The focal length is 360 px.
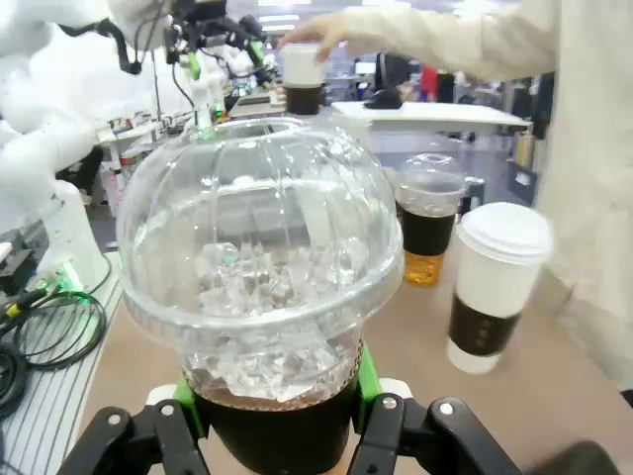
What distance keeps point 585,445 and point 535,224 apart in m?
0.210

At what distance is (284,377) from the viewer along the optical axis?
0.306 ft

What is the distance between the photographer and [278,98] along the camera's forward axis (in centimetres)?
232.7

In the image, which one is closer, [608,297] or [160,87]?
[608,297]

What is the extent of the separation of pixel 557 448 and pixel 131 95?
103.98 inches

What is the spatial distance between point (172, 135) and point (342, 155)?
2.562 meters

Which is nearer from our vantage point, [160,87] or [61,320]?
[61,320]

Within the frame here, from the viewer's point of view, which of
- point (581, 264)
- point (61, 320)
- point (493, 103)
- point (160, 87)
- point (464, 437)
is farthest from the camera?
point (493, 103)

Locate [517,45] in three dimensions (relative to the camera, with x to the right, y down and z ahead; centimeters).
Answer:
(31.5, -31.6, 43.6)

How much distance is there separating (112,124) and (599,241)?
2.464 metres

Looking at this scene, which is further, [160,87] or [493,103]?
[493,103]

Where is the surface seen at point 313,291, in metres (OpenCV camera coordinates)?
(-0.001, 0.011, 0.086)

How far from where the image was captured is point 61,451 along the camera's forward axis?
378 mm

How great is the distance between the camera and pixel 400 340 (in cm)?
40.0

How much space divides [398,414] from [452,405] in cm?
1.7

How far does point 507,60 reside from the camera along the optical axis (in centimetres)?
46.9

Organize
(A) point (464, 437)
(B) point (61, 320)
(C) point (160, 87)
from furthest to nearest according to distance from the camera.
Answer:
(C) point (160, 87)
(B) point (61, 320)
(A) point (464, 437)

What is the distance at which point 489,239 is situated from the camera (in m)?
0.272

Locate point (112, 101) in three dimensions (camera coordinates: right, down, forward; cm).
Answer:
(-132.9, -94.0, 192.6)

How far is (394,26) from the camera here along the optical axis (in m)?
0.503

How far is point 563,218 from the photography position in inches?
17.40

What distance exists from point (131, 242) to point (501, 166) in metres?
4.511

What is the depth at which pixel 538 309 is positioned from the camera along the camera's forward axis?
422 millimetres
